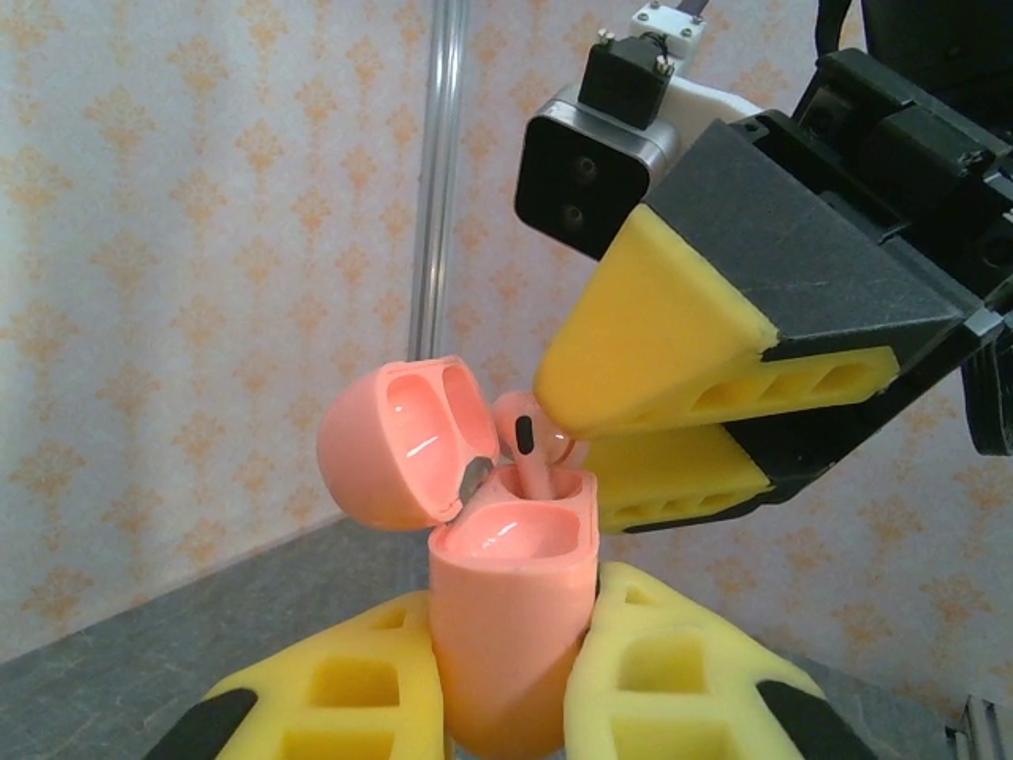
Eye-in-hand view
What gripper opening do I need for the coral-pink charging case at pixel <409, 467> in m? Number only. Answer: 0.023
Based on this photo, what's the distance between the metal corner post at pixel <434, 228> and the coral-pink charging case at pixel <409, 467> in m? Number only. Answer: 0.835
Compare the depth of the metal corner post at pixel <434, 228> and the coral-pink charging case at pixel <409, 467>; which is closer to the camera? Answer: coral-pink charging case
